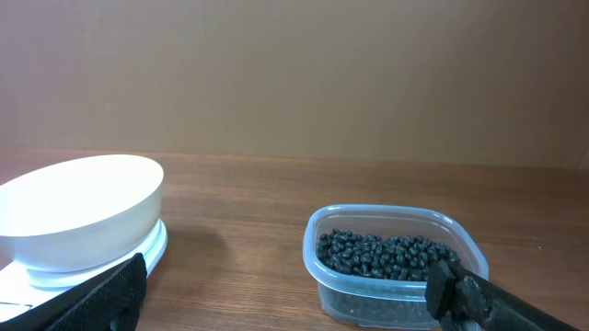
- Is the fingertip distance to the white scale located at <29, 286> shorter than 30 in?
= Yes.
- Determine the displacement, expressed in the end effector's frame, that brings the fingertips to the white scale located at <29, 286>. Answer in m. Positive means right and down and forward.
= (-0.263, 0.163, 0.145)
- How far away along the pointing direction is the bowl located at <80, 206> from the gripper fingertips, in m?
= 0.245
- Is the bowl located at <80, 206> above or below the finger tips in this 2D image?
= Above.
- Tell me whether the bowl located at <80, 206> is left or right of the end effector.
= left
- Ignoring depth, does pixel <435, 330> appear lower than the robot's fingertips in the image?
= Yes.
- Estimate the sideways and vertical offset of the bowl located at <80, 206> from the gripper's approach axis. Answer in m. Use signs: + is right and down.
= (-0.269, 0.132)
